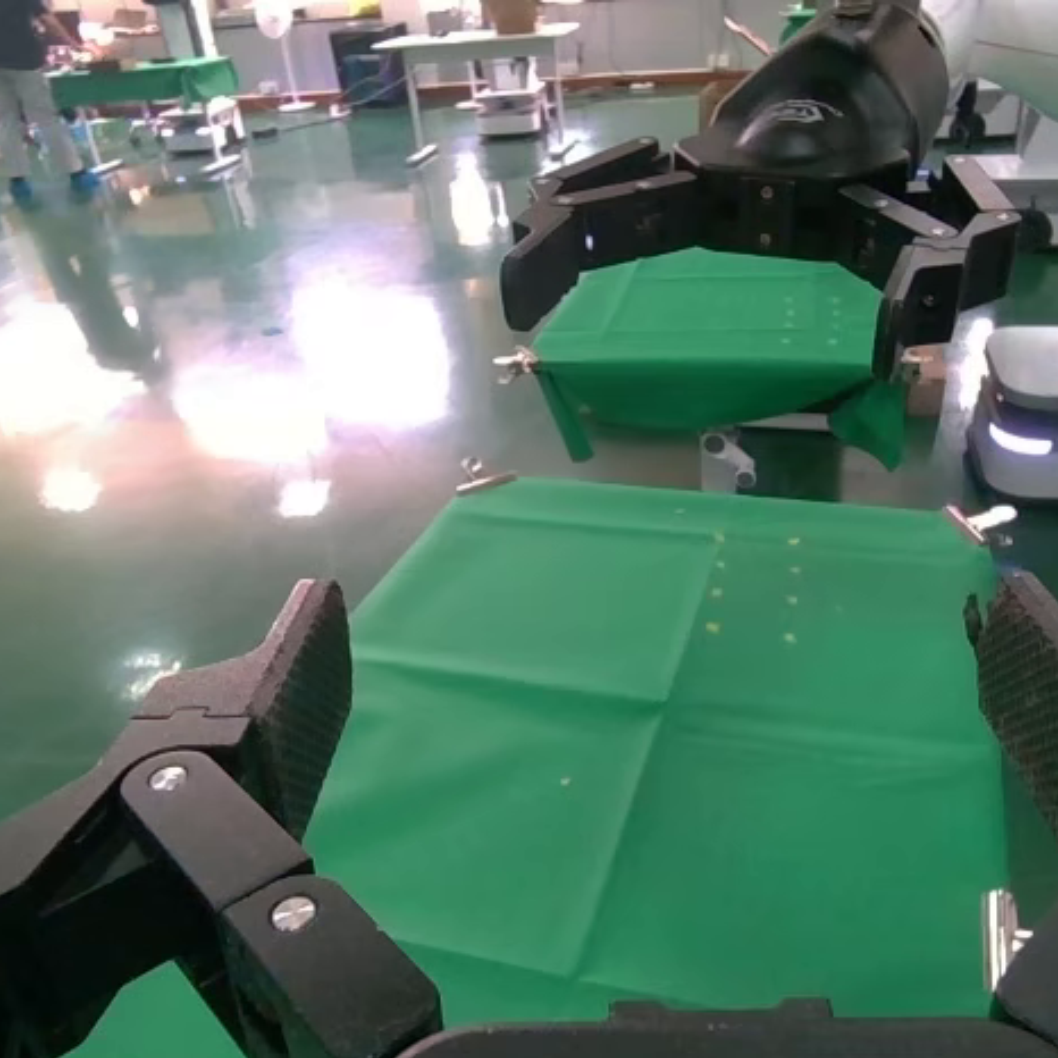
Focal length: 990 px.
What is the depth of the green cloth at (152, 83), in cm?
546.9
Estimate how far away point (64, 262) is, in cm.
432.6
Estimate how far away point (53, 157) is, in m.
5.817
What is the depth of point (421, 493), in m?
2.587
